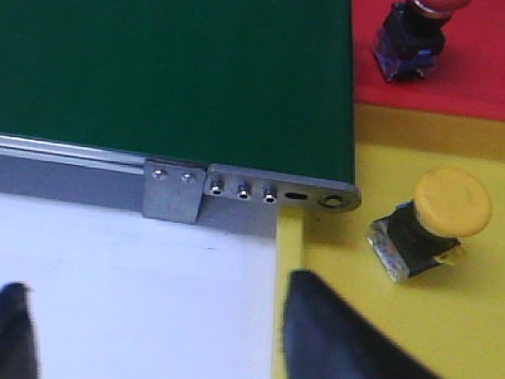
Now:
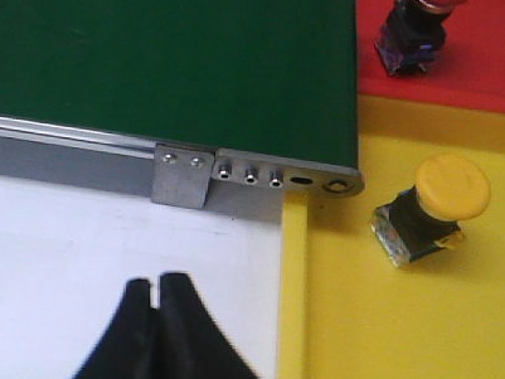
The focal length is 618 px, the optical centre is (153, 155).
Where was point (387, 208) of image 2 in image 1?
[385, 221]
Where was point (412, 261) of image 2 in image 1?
[411, 276]
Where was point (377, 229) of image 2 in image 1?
[375, 243]
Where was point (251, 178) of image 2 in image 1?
[244, 194]
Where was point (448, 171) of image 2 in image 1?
[448, 187]
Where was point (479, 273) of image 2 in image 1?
[480, 288]
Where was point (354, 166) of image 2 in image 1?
[350, 182]
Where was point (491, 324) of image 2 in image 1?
[493, 341]
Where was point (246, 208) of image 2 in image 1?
[240, 221]
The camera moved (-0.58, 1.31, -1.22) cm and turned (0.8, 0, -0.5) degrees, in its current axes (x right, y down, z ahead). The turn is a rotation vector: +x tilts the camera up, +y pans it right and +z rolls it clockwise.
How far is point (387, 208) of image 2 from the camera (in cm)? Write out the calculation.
Same point in image 1: (385, 221)
Lens distortion: small
With the camera's turn undone = (385, 221) rotated by (-0.8, 0, 0.5) degrees = (385, 232)
Parallax in y = 232 - 208 = 24 px
Pixels from centre = 232 - 155 = 77 px
Depth = (focal length * move down - pixels from centre * move ahead) / parallax = (618 * 1.31 - 77 * (-1.22)) / 24 = (809.58 - (-93.94)) / 24 = 903.52 / 24 = 37.6 cm
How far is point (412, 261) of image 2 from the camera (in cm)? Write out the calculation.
Same point in image 1: (411, 276)
Lens distortion: small
With the camera's turn undone = (411, 276) rotated by (-0.8, 0, 0.5) degrees = (411, 287)
Parallax in y = 287 - 261 = 26 px
Pixels from centre = 287 - 155 = 132 px
Depth = (focal length * move down - pixels from centre * move ahead) / parallax = (618 * 1.31 - 132 * (-1.22)) / 26 = (809.58 - (-161.04)) / 26 = 970.62 / 26 = 37.3 cm
